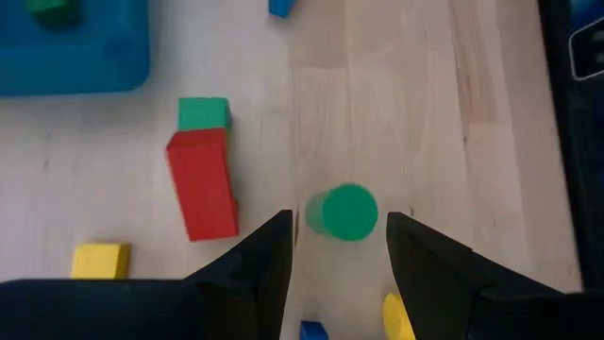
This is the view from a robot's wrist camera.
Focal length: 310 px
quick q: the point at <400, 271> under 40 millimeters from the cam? No.
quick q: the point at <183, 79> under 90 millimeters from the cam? No.
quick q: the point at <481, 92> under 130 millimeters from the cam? No.
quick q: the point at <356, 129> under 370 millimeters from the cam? Yes.
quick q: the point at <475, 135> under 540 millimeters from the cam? Yes.
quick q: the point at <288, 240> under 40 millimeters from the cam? No.
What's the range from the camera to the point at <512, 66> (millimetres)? Around 264 millimeters.
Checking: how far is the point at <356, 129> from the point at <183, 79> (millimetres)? Around 132 millimeters.
